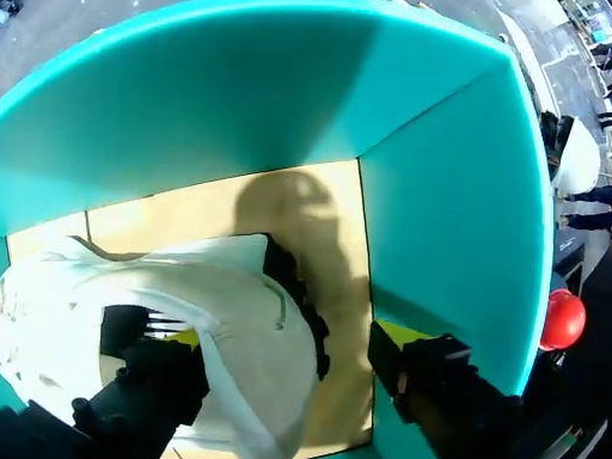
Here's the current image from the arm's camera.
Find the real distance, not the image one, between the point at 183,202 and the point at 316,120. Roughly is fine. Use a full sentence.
A straight line from the point at 183,202 to the point at 316,120 would be 0.11 m long.
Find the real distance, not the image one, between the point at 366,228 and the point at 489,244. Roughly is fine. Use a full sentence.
A straight line from the point at 366,228 to the point at 489,244 would be 0.11 m long.
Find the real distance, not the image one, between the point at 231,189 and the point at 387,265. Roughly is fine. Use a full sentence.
A straight line from the point at 231,189 to the point at 387,265 would be 0.11 m long.
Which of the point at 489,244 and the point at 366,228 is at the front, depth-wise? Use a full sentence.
Comparing the point at 489,244 and the point at 366,228, the smaller distance from the camera belongs to the point at 489,244.
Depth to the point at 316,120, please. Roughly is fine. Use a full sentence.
The picture puts the point at 316,120 at a depth of 0.09 m.
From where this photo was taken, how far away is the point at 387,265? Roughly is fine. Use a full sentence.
The depth of the point at 387,265 is 0.15 m.
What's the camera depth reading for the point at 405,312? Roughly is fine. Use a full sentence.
Looking through the camera, the point at 405,312 is about 0.13 m away.
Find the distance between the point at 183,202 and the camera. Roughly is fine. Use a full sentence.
The point at 183,202 appears at a camera distance of 0.15 m.
